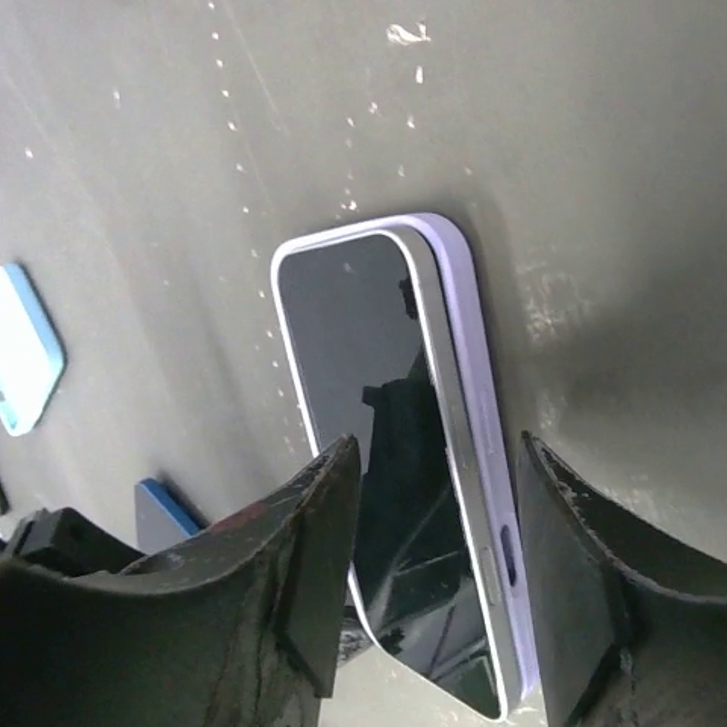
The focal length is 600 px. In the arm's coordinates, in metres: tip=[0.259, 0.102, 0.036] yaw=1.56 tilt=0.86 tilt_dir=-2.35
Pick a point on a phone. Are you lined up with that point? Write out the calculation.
Phone: at (379, 306)
Spot straight below the gripper: (472, 431)
Error right in the image ≈ -0.027 m
Error up in the image ≈ 0.031 m
Image right, in the arm's axes = (cos(yaw), sin(yaw)) = (cos(1.56), sin(1.56)) = (0.011, 1.000)
Image up, in the arm's axes = (-sin(yaw), cos(yaw)) = (-1.000, 0.011)
Move = error right × image right + error up × image up = -0.027 × (0.011, 1.000) + 0.031 × (-1.000, 0.011) = (-0.031, -0.027) m
Target = tip + move = (0.259, 0.102) + (-0.031, -0.027) = (0.228, 0.075) m
Distance to move = √((-0.031)² + (-0.027)²) = 0.041 m
Lined up (within 0.02 m)? 0.041 ≥ 0.02, so no
